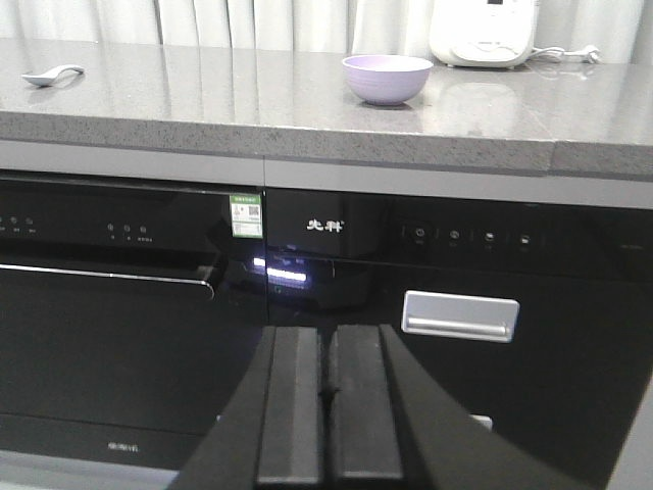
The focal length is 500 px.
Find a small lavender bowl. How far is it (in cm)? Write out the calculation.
Pixel: (387, 79)
Edge pixels: (346, 80), (427, 80)
Size in the image = 427 - 346 = 81 px
Physical size ≈ 11.7 cm
Distance = focal length · physical size / size in the image = 500 · 11.7 / 81 = 72.2 cm
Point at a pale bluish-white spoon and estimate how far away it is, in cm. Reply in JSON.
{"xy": [53, 75], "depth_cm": 82.7}
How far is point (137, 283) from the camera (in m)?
0.745
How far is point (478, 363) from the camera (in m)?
0.796
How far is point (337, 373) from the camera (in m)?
0.097
